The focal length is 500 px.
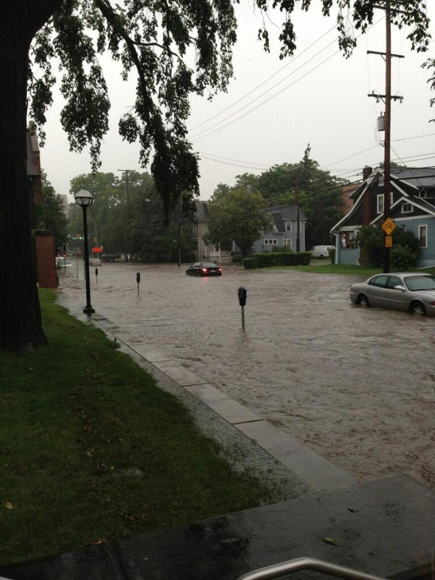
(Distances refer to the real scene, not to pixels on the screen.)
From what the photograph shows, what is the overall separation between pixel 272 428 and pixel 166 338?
24.4ft

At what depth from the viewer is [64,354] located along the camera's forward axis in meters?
8.30

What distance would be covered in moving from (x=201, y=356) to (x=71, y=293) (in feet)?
58.8

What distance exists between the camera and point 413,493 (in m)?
4.29

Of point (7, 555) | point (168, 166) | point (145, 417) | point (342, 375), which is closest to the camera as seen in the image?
point (7, 555)

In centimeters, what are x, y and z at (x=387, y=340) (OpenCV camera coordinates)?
(414, 123, 1220)

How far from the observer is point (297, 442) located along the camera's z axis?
18.6 ft

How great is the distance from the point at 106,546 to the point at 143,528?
1.11 ft

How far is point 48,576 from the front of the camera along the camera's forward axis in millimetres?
3023

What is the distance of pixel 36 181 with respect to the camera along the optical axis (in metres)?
40.4

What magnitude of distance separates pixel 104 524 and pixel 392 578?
1974 mm

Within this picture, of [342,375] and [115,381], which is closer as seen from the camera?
[115,381]

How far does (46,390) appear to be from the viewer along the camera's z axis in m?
6.45

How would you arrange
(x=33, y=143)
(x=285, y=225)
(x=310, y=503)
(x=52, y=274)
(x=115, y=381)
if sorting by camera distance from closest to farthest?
1. (x=310, y=503)
2. (x=115, y=381)
3. (x=52, y=274)
4. (x=33, y=143)
5. (x=285, y=225)

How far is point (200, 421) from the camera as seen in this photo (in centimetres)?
625

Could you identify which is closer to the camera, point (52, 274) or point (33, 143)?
point (52, 274)

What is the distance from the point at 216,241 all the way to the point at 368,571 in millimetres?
64402

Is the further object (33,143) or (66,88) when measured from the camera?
(33,143)

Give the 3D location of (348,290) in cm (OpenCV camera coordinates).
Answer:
(701, 0, 2680)

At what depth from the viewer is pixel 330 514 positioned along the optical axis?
3.88 metres

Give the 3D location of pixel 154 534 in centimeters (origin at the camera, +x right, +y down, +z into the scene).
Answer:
(-44, 171, 351)

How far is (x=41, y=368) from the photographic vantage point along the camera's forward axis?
7.26 metres

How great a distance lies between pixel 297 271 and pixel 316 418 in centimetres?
3945
